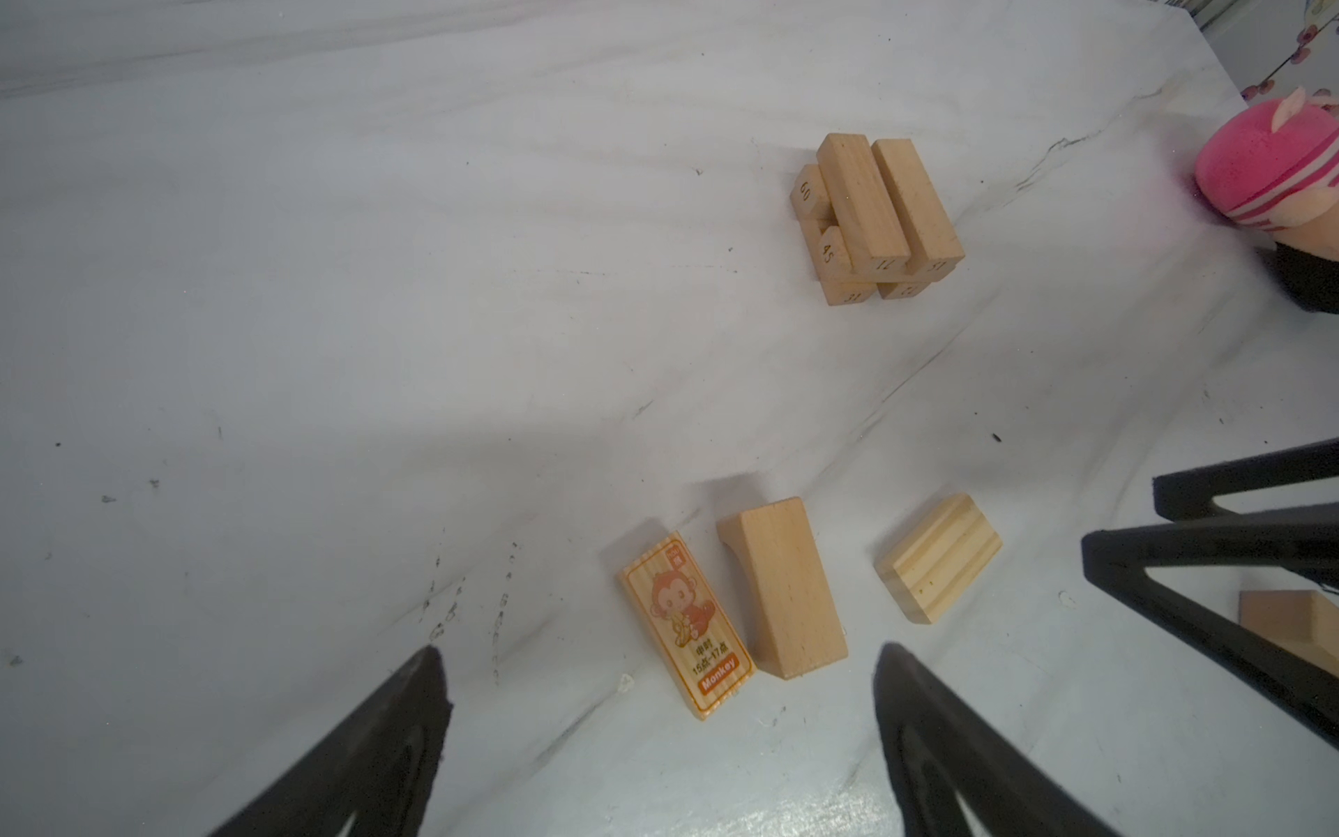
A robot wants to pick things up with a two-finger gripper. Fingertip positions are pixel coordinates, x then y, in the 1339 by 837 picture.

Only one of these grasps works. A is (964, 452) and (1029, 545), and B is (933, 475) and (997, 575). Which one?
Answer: B

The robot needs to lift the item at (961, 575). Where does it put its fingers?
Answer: [[900, 508], [968, 605]]

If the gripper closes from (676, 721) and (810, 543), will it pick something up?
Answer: Yes

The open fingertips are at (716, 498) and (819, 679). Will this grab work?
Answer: Yes

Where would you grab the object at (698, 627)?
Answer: [[731, 730], [737, 490]]

